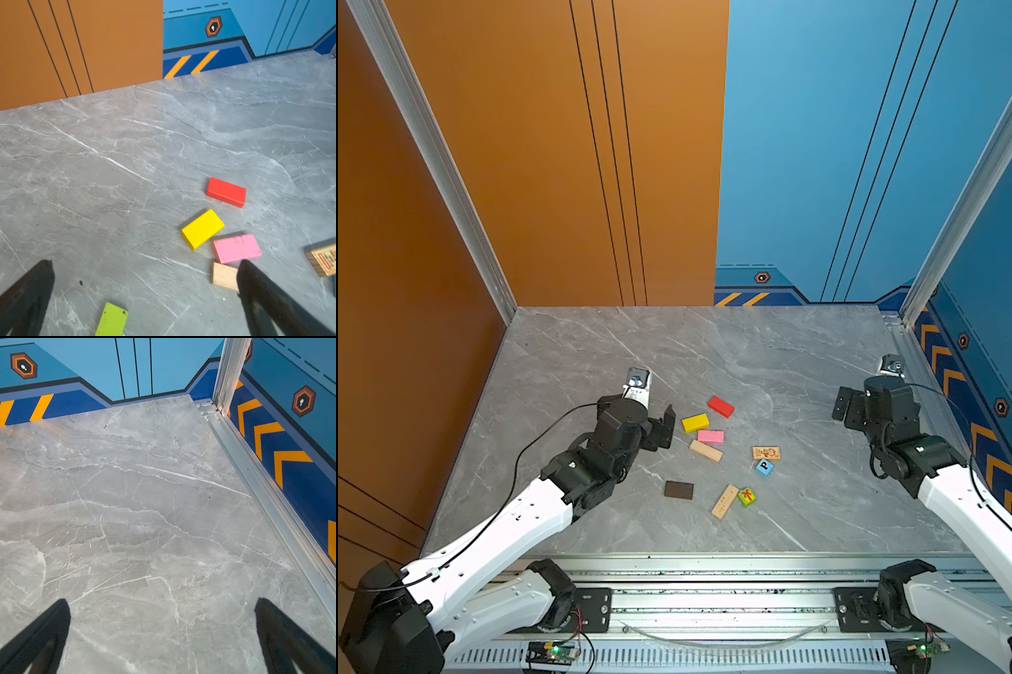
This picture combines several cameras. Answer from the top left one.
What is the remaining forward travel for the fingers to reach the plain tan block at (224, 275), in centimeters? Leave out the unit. 10.3
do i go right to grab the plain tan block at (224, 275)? yes
